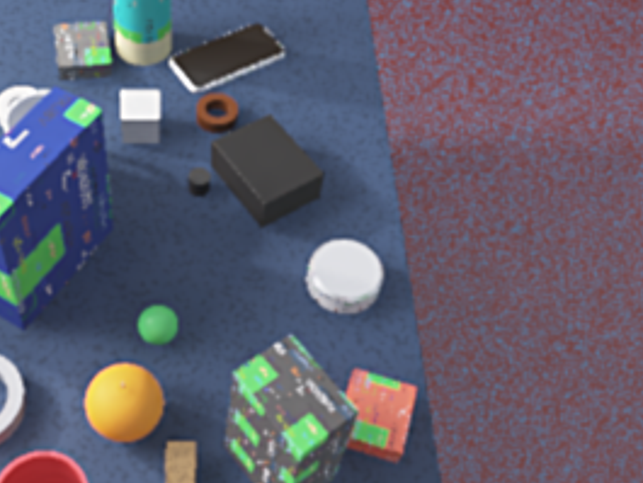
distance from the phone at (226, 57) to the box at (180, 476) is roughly 0.61m
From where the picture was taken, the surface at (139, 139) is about 1.17m away.
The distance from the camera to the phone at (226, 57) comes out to 1.27m.
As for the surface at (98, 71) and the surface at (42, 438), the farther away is the surface at (98, 71).
